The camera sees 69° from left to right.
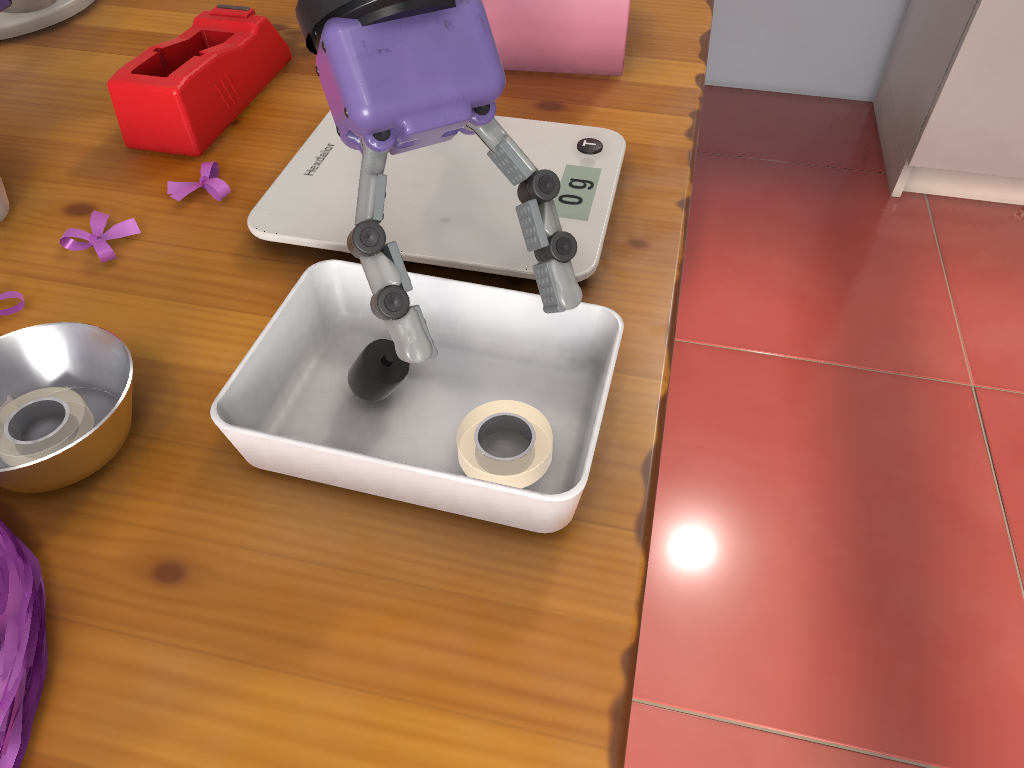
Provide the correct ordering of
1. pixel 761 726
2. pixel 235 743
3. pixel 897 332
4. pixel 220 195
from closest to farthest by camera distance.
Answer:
1. pixel 235 743
2. pixel 220 195
3. pixel 761 726
4. pixel 897 332

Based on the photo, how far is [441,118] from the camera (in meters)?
0.283

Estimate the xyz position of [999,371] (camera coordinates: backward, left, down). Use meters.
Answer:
(-1.205, -0.785, -0.020)

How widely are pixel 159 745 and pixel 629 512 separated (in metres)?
0.208

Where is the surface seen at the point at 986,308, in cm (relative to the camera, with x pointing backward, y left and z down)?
(-130.5, -82.7, -13.2)

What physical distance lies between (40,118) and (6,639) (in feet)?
1.513

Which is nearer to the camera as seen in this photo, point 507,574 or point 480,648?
point 480,648

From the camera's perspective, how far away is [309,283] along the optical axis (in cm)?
39.6

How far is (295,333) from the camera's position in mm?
388

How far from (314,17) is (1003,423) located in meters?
1.202

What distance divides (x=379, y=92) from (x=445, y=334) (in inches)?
6.31

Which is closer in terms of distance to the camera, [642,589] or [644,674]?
[642,589]

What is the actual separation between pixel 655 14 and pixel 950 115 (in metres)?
0.950

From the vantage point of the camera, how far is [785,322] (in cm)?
128.2

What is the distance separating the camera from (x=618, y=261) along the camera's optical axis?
0.462 metres

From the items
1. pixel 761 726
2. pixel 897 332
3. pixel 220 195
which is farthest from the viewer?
pixel 897 332

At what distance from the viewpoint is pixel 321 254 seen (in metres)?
0.468

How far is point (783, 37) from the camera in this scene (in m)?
1.734

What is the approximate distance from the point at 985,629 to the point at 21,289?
3.453ft

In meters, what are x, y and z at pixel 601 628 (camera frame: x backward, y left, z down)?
(-0.305, -0.036, 0.100)

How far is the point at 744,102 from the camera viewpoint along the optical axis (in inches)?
70.64

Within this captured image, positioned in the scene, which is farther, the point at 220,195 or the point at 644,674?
the point at 644,674

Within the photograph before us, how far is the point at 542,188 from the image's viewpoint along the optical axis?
1.004 ft
